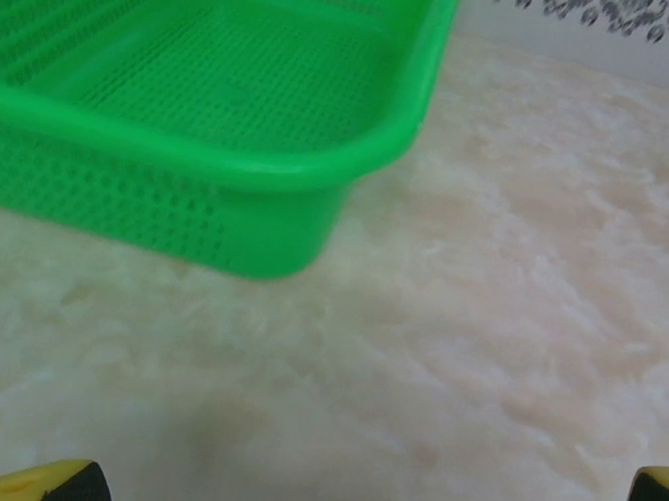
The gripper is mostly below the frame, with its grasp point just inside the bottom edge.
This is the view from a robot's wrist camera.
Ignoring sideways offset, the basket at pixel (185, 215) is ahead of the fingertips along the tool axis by 14 centimetres.
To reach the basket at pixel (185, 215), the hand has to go left.
